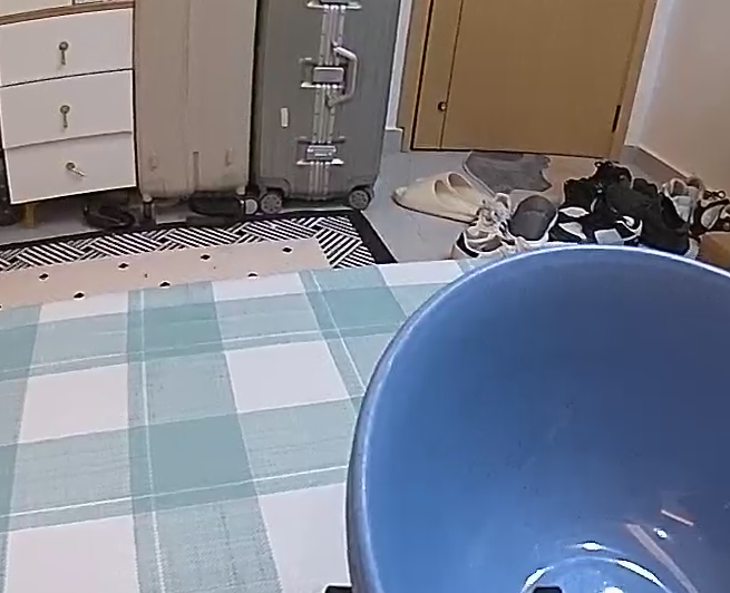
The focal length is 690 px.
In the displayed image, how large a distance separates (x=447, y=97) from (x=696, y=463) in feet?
7.571

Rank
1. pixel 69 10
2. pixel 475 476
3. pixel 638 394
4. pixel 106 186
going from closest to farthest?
pixel 475 476, pixel 638 394, pixel 69 10, pixel 106 186

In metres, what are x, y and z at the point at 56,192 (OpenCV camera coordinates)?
(-0.800, -0.297, 1.650)

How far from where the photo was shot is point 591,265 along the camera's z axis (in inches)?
7.08

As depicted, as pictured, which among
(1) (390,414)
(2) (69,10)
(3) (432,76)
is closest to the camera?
(1) (390,414)

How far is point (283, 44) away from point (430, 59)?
79.8 centimetres

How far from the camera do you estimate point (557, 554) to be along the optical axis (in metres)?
0.176

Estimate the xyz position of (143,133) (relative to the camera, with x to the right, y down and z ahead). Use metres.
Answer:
(-0.560, -0.426, 1.646)

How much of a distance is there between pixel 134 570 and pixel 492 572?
0.798 ft

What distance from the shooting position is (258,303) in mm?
570

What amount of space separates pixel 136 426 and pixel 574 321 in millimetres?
334

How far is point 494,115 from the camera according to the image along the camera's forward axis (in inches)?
96.25

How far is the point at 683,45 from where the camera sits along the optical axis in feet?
7.555

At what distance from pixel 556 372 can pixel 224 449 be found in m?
0.284

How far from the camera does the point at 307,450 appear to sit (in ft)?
1.381

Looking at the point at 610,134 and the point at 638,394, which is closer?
the point at 638,394

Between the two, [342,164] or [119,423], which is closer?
[119,423]

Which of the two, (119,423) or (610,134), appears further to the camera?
(610,134)

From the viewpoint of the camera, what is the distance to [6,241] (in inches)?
64.55

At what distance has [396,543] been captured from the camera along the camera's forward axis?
0.126 m

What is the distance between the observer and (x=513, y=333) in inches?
6.80

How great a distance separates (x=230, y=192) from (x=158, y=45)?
44.6 centimetres

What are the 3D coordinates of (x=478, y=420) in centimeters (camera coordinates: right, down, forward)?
(2.8, 3.1, 16.7)
